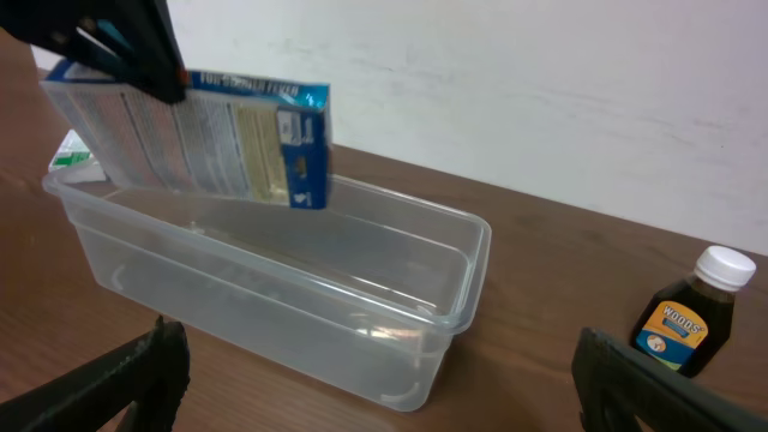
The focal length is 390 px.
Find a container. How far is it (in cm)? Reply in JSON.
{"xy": [337, 288], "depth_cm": 22.3}
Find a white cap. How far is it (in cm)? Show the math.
Location: (726, 269)
Endpoints: (715, 287), (734, 250)
Apparent span = √((734 - 715)² + (287 - 250)²) = 42 px
Physical span ≈ 3.0 cm
Distance from the camera = focal length × physical span / apparent span = 390 × 3.0 / 42 = 27.9 cm
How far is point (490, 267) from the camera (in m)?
0.419
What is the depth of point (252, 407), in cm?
25.1
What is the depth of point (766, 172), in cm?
47.8
